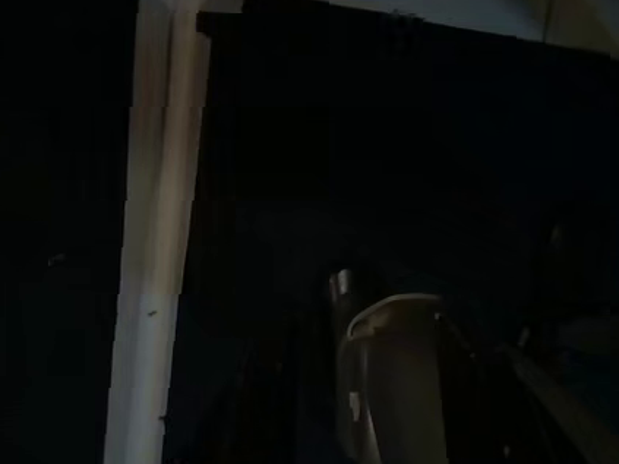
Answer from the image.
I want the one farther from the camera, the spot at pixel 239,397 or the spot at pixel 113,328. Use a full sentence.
Of the pair the spot at pixel 239,397 and the spot at pixel 113,328, the one farther out is the spot at pixel 113,328.

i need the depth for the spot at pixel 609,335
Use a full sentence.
Seen from the camera, the spot at pixel 609,335 lies at a depth of 21.2 inches.

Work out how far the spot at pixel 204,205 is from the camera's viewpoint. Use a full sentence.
From the lens, the spot at pixel 204,205 is about 23.6 inches away.

